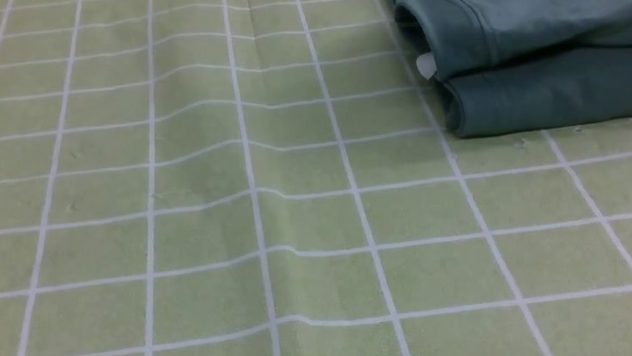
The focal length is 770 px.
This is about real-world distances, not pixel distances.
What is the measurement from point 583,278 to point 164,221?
0.574ft

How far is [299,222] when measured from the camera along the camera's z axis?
13.22 inches

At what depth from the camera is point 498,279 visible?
305mm

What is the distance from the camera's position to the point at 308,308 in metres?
0.296

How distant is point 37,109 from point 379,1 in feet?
0.724

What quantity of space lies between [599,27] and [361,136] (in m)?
0.117

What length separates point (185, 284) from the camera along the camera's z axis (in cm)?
30.8

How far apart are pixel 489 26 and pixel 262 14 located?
173 millimetres

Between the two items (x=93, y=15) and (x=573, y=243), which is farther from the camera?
(x=93, y=15)

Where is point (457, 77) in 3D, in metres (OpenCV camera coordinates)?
(0.067, -0.047, 0.380)

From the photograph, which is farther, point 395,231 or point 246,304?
point 395,231

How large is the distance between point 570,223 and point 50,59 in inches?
12.13

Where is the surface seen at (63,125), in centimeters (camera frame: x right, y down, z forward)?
(-13.2, -2.7, 40.4)

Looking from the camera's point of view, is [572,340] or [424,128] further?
[424,128]

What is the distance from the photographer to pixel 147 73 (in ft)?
1.454

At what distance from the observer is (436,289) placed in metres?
0.302

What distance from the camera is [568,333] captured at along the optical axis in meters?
0.283

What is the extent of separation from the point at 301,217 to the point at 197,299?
0.205 ft

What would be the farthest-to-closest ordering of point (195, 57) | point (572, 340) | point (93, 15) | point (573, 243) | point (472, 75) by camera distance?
point (93, 15) > point (195, 57) > point (472, 75) > point (573, 243) > point (572, 340)

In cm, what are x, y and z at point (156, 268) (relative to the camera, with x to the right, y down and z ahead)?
(-6.6, 3.7, 31.6)

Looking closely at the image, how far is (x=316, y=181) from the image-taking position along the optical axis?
0.359 m

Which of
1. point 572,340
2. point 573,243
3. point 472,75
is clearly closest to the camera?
point 572,340

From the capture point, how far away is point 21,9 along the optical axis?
0.516 meters
